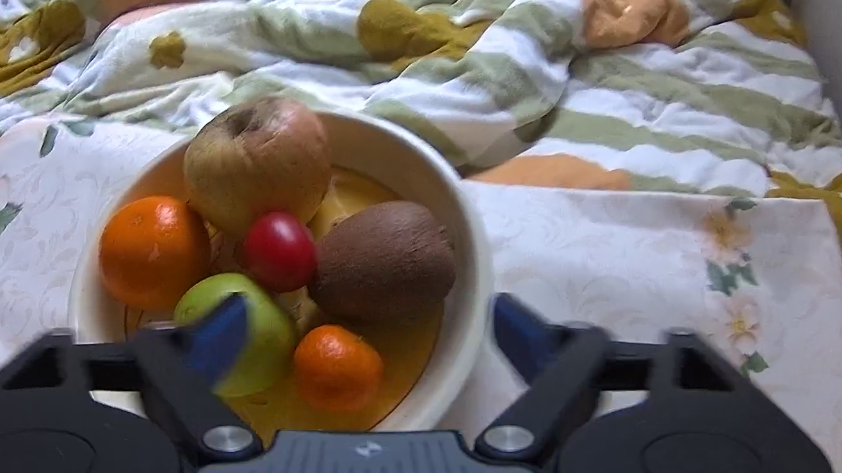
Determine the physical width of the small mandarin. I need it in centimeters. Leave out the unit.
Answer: 3.6
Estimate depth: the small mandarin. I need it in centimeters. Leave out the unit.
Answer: 16.7
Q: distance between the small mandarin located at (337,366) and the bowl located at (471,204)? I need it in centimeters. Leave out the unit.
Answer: 9.1
